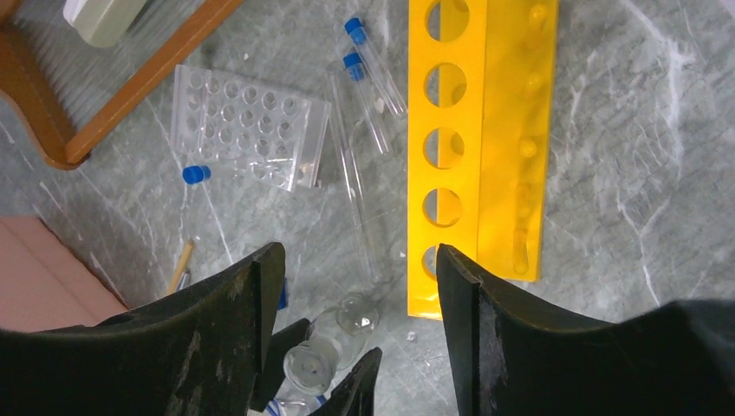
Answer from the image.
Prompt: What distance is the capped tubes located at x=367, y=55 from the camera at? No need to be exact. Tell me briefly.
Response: The capped tubes located at x=367, y=55 sit 29cm from the camera.

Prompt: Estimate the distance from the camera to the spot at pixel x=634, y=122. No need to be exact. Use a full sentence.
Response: The range from the camera to the spot at pixel x=634, y=122 is 24cm.

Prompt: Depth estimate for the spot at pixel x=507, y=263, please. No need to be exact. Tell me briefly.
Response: The depth of the spot at pixel x=507, y=263 is 27cm.

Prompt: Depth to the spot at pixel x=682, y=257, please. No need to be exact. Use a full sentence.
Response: Seen from the camera, the spot at pixel x=682, y=257 lies at a depth of 25cm.

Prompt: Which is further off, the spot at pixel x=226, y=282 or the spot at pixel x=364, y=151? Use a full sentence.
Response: Of the spot at pixel x=226, y=282 and the spot at pixel x=364, y=151, the camera is farther from the spot at pixel x=364, y=151.

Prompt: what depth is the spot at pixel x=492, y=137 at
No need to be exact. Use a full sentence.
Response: The estimated depth of the spot at pixel x=492, y=137 from the camera is 25cm.

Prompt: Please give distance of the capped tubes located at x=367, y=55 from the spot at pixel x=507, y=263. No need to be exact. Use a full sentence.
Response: The segment joining the capped tubes located at x=367, y=55 and the spot at pixel x=507, y=263 has a length of 19cm.

